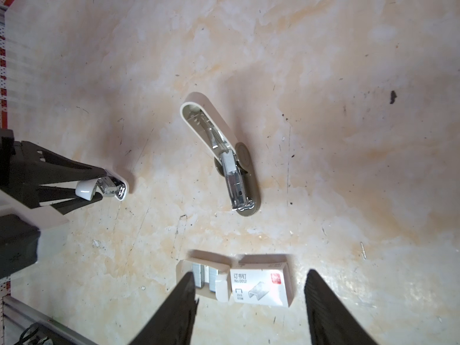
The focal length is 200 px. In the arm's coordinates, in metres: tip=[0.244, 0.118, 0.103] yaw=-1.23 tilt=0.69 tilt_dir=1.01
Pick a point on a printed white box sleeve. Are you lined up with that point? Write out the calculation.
Printed white box sleeve: pixel (260, 286)
Going straight down, the gripper lands at: (295, 237)
Offset right in the picture ≈ -0.029 m
Offset up in the picture ≈ -0.042 m
Picture right, in the arm's axes = (cos(yaw), sin(yaw)) = (cos(-1.23), sin(-1.23)) = (0.334, -0.942)
Picture up, in the arm's axes = (-sin(yaw), cos(yaw)) = (0.942, 0.334)
Move = offset right · picture right + offset up · picture up = -0.029 · (0.334, -0.942) + (-0.042) · (0.942, 0.334) = (-0.049, 0.013) m
Goal = tip + move = (0.244, 0.118) + (-0.049, 0.013) = (0.195, 0.131) m
Length of the move = √((-0.049)² + 0.013²) = 0.051 m
Lined up (within 0.02 m)? 0.051 ≥ 0.02, so no
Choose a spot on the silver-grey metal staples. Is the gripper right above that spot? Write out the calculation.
Silver-grey metal staples: pixel (202, 272)
Going straight down, the gripper lands at: (295, 237)
Offset right in the picture ≈ -0.105 m
Offset up in the picture ≈ -0.049 m
Picture right, in the arm's axes = (cos(yaw), sin(yaw)) = (cos(-1.23), sin(-1.23)) = (0.334, -0.942)
Picture up, in the arm's axes = (-sin(yaw), cos(yaw)) = (0.942, 0.334)
Move = offset right · picture right + offset up · picture up = -0.105 · (0.334, -0.942) + (-0.049) · (0.942, 0.334) = (-0.081, 0.083) m
Goal = tip + move = (0.244, 0.118) + (-0.081, 0.083) = (0.163, 0.201) m
Length of the move = √((-0.081)² + 0.083²) = 0.116 m
Lined up (within 0.02 m)? 0.116 ≥ 0.02, so no
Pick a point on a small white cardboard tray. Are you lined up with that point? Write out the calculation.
Small white cardboard tray: pixel (182, 265)
Going straight down, the gripper lands at: (295, 237)
Offset right in the picture ≈ -0.125 m
Offset up in the picture ≈ -0.041 m
Picture right, in the arm's axes = (cos(yaw), sin(yaw)) = (cos(-1.23), sin(-1.23)) = (0.334, -0.942)
Picture up, in the arm's axes = (-sin(yaw), cos(yaw)) = (0.942, 0.334)
Move = offset right · picture right + offset up · picture up = -0.125 · (0.334, -0.942) + (-0.041) · (0.942, 0.334) = (-0.080, 0.104) m
Goal = tip + move = (0.244, 0.118) + (-0.080, 0.104) = (0.164, 0.222) m
Length of the move = √((-0.080)² + 0.104²) = 0.131 m
Lined up (within 0.02 m)? 0.131 ≥ 0.02, so no
